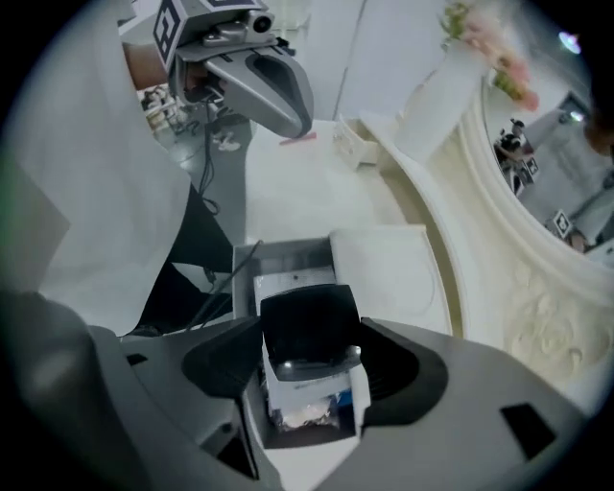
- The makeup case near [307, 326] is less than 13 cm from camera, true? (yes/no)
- yes
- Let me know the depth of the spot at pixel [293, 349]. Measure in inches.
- approx. 3.2 in
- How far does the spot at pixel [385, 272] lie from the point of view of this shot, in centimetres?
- approx. 14.4 cm
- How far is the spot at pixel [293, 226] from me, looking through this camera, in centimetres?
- approx. 23.5 cm
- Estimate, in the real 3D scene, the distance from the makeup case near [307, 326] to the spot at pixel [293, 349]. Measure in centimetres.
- approx. 1.8 cm
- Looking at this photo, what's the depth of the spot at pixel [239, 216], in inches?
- approx. 42.7 in
